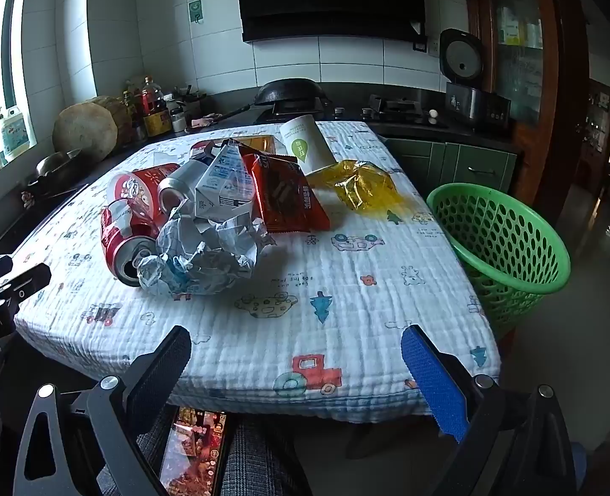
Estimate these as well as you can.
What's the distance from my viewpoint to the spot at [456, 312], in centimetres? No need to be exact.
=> 18 cm
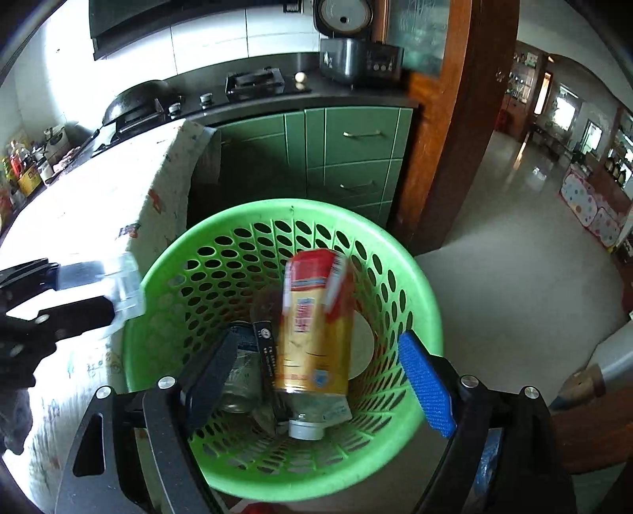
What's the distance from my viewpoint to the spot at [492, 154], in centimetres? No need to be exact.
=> 216 cm
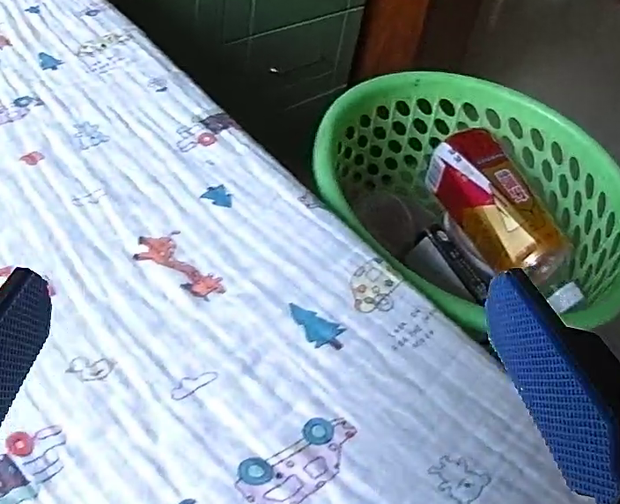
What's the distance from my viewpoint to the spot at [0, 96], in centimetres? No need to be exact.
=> 32 cm
